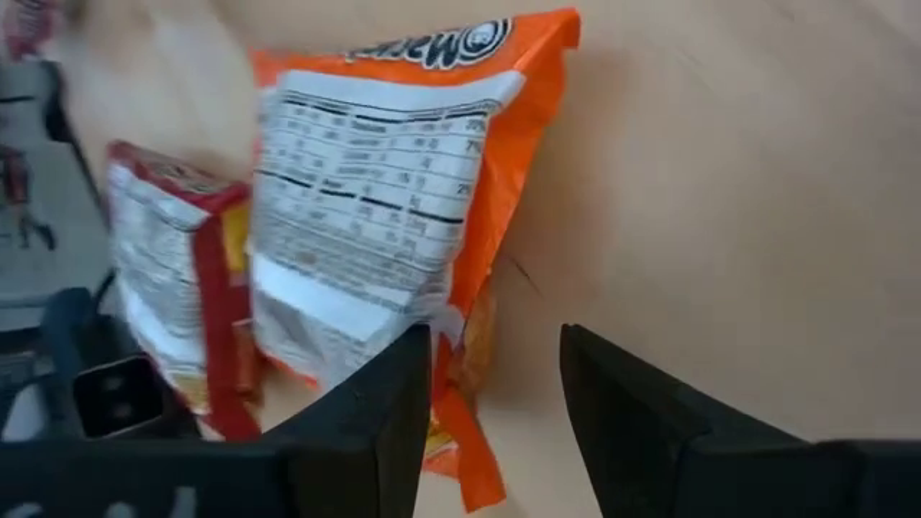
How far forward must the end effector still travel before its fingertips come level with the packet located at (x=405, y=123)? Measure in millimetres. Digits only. 18
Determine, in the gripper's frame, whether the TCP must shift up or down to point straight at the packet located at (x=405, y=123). up
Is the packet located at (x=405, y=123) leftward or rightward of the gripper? left
